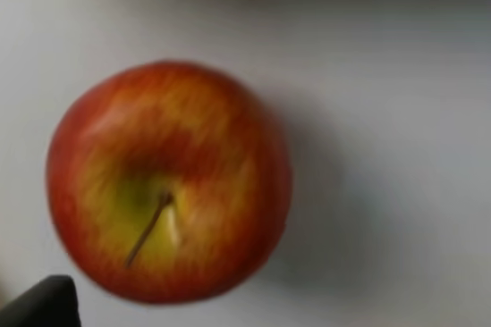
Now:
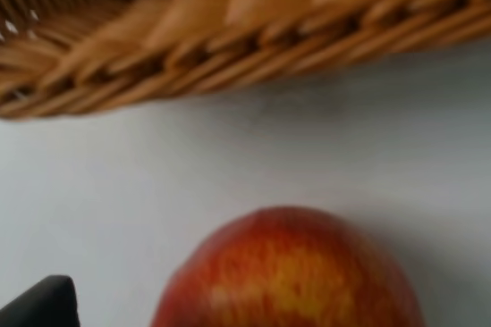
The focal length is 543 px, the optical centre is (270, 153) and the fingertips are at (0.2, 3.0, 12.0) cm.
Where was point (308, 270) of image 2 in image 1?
[196, 94]
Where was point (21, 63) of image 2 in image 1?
out of view
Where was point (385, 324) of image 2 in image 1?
[250, 145]
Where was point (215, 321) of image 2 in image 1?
[109, 123]
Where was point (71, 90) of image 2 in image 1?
out of view
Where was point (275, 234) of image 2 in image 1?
[175, 69]
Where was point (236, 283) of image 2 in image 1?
[134, 95]
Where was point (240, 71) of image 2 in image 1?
out of view
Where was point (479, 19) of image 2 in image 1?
out of view
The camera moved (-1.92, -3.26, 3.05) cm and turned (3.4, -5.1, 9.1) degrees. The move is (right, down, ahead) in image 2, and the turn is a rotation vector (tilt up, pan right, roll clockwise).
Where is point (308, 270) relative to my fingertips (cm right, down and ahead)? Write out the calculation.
In image 1: (196, 94)
Lens distortion: small
Without the rotation = (196, 94) rotated by (-3.4, 5.1, -9.1) degrees = (239, 135)
Disparity in y = 135 - 270 = -135 px
Pixels from centre = 135 - 153 = -18 px
Depth = (focal length * move down - pixels from centre * move ahead) / disparity = (543 * (-3.26) - (-18) * 3.05) / (-135) = (-1770.18 - (-54.9)) / (-135) = -1715.28 / (-135) = 12.7 cm
Right of the camera = (x - centre x) * depth / focal length = (308 - 270) * 12.7 / 543 = 0.9 cm
Down from the camera = (y - centre y) * depth / focal length = (270 - 153) * 12.7 / 543 = 2.7 cm
Offset = (right, down, depth) - fingertips = (0.9, 2.7, 12.7) - (0.2, 3.0, 12.0) = (0.7, -0.3, 0.7) cm
Would the fingertips close on that exact spot? maybe
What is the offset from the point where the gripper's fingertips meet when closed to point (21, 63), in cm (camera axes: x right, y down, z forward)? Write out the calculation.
In image 1: out of view, so can't triangulate
Depth by eye ≈ 14.5 cm
Right of the camera = (x - centre x) * depth / focal length = (21 - 270) * 14.5 / 543 = -6.6 cm
Down from the camera = (y - centre y) * depth / focal length = (63 - 153) * 14.5 / 543 = -2.4 cm
Offset = (right, down, depth) - fingertips = (-6.6, -2.4, 14.5) - (0.2, 3.0, 12.0) = (-6.8, -5.4, 2.5) cm
Would the fingertips close on that exact spot? no
